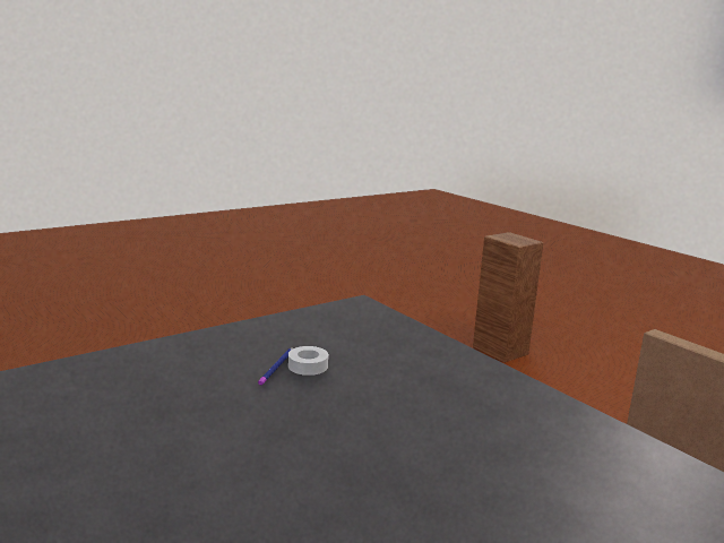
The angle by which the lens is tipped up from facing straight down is 72 degrees.
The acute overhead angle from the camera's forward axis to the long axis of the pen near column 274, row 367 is 15 degrees.
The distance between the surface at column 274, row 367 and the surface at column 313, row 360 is 58mm.
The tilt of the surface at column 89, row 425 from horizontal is 0 degrees.
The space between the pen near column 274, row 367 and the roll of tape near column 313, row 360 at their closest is 8mm.
